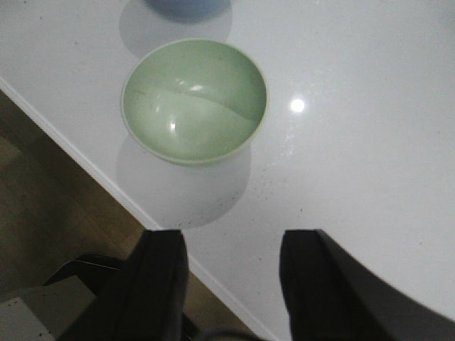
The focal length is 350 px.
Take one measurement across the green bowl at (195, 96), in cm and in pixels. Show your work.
Physical size ≈ 12.8 cm
Edges: (121, 101), (266, 101)
Size in the image = 266 - 121 = 145 px
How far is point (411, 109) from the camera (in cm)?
38.1
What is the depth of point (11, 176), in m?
1.159
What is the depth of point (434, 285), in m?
0.312
